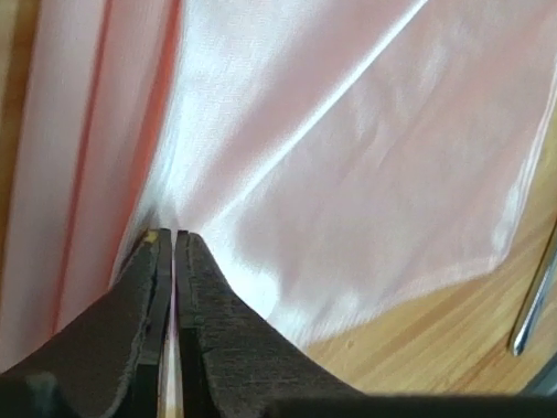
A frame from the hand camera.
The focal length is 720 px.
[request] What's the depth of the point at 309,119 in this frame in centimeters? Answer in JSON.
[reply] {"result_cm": 18.2}
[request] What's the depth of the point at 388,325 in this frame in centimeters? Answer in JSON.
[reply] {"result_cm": 27.0}
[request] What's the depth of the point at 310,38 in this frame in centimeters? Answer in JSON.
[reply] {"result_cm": 17.1}
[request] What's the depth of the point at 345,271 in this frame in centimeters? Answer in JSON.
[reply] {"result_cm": 22.6}
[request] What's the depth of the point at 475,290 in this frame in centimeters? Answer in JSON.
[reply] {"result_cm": 33.1}
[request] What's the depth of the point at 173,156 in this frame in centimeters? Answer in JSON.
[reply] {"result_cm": 14.7}
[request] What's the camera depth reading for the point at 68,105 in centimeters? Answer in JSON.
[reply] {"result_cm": 12.3}
